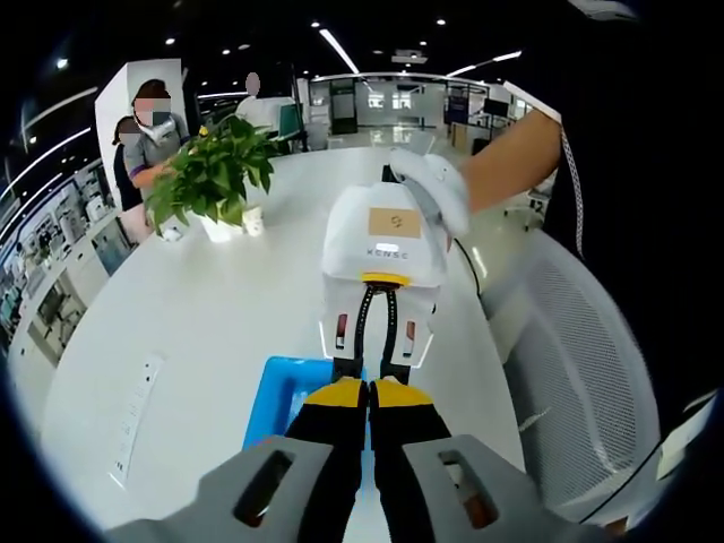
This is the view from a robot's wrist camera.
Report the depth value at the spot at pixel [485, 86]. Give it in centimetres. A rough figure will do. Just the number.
401
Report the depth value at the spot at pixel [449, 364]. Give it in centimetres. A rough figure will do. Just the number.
30
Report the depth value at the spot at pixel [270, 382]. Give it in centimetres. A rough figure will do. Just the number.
25
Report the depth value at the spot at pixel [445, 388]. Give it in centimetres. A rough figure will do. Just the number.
27
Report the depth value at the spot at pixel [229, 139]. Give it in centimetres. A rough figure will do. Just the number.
46
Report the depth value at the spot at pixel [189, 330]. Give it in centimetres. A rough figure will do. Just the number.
35
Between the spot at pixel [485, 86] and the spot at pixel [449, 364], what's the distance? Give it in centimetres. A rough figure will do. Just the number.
665
